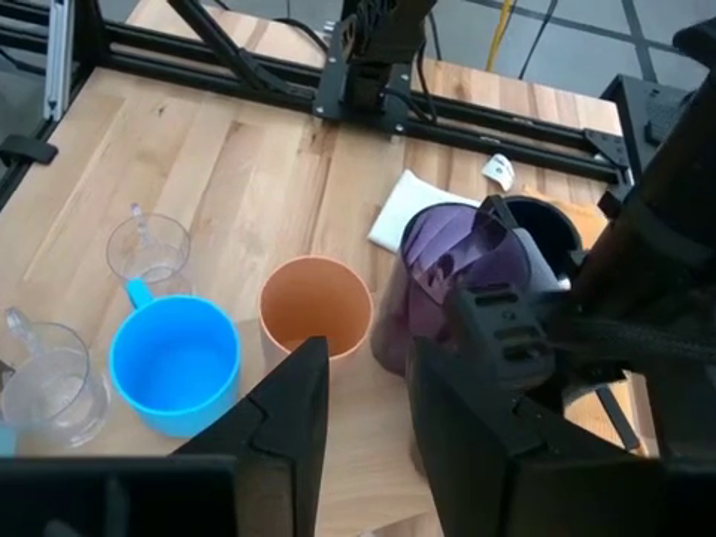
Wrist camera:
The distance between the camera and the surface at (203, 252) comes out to 52 cm.
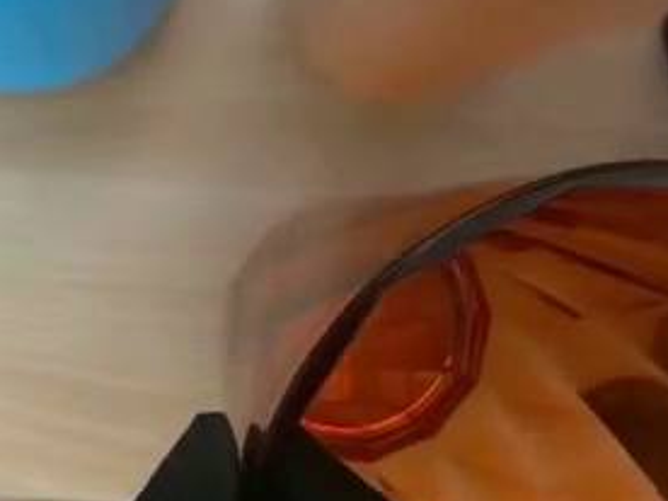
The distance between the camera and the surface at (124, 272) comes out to 20 cm.
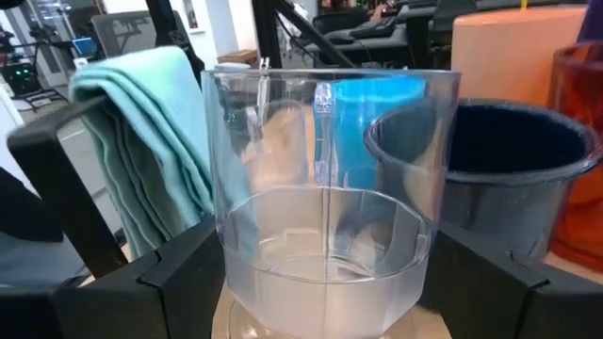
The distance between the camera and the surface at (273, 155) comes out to 7 cm.
